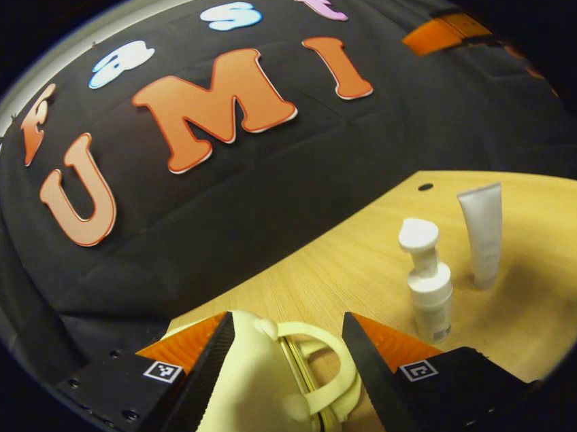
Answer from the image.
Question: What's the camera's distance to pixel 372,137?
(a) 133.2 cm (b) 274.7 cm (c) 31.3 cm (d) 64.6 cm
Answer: (d) 64.6 cm

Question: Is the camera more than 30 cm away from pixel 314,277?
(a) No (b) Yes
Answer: (b) Yes

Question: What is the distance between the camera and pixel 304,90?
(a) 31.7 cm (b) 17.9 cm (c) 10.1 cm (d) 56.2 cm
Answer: (d) 56.2 cm

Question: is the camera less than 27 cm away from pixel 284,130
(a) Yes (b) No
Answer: (b) No

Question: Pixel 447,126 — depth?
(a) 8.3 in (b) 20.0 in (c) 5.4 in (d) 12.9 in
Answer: (b) 20.0 in

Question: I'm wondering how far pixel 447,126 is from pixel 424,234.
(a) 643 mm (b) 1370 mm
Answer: (a) 643 mm

